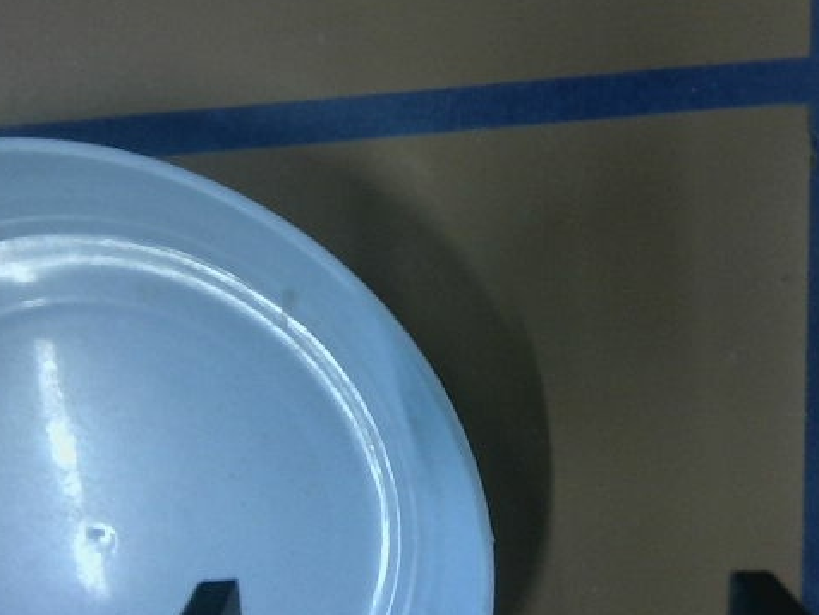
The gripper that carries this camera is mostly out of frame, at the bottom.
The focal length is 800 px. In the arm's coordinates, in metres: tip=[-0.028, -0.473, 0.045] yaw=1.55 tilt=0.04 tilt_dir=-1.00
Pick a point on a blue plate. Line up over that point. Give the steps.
Blue plate: at (127, 444)
Going straight down, the gripper lands at: (476, 543)
Error right in the image ≈ -0.085 m
Error up in the image ≈ 0.019 m
Image right, in the arm's axes = (cos(yaw), sin(yaw)) = (cos(1.55), sin(1.55)) = (0.021, 1.000)
Image up, in the arm's axes = (-sin(yaw), cos(yaw)) = (-1.000, 0.021)
Move = error right * image right + error up * image up = -0.085 * (0.021, 1.000) + 0.019 * (-1.000, 0.021) = (-0.021, -0.085) m
Target = tip + move = (-0.028, -0.473) + (-0.021, -0.085) = (-0.049, -0.558) m
Distance to move = sqrt((-0.021)^2 + (-0.085)^2) = 0.088 m
Lined up before the move (within 0.02 m)? 0.088 >= 0.02, so no
